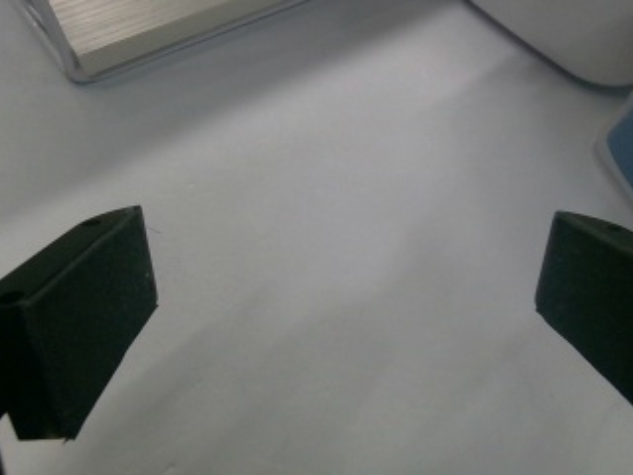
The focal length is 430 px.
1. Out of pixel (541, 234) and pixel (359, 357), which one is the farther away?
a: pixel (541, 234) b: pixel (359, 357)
a
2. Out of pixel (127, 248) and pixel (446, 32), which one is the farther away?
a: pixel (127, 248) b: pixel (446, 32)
b
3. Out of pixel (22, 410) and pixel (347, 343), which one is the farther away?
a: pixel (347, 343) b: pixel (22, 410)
a
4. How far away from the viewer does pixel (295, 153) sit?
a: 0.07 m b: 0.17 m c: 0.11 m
b
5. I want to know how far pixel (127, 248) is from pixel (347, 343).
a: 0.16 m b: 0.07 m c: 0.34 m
b
